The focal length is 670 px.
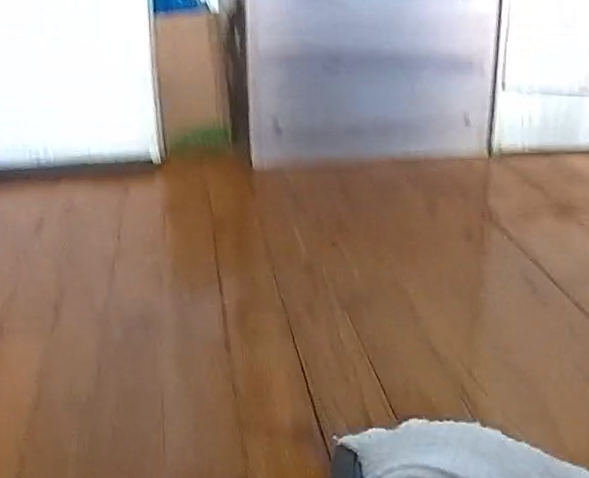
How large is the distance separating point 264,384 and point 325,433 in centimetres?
8.8

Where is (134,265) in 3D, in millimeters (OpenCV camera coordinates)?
(-201, 30, 818)

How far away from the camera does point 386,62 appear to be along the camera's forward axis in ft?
3.58

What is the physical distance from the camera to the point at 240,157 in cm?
117.2

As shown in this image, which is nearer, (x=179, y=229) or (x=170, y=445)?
(x=170, y=445)

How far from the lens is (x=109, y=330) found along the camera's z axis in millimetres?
684

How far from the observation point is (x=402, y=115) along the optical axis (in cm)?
113.5

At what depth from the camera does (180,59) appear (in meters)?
1.12

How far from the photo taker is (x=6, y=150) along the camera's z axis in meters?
1.16

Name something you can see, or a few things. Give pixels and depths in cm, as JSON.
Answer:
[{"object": "wooden floor", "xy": [93, 336], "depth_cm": 67.1}]

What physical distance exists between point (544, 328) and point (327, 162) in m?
0.56

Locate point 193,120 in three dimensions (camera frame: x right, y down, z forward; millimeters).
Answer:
(-179, -211, 1161)

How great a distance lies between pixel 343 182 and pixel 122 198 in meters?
0.35

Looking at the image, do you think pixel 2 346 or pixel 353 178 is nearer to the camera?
pixel 2 346

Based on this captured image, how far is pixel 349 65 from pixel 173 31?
12.06 inches

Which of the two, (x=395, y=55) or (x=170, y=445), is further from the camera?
(x=395, y=55)

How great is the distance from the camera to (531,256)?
2.627ft

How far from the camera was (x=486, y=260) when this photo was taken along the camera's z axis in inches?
31.40
